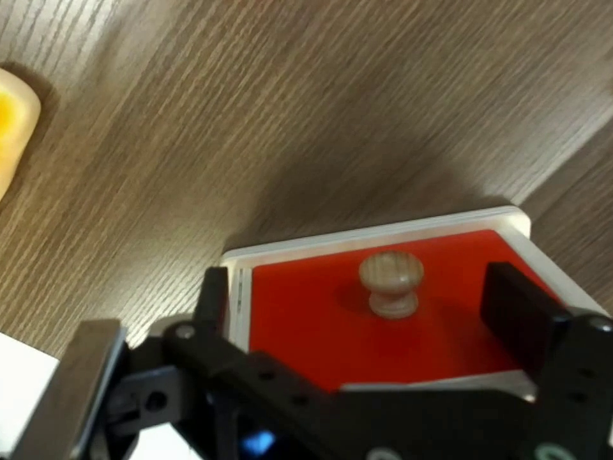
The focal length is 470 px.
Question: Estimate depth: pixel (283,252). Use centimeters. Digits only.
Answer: 21.8

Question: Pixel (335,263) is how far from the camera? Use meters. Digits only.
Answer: 0.212

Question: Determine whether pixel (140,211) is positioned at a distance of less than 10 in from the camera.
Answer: Yes

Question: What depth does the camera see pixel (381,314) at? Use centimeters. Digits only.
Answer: 17.6

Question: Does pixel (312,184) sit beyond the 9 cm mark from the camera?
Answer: Yes

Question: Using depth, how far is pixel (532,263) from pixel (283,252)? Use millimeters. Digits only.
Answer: 103

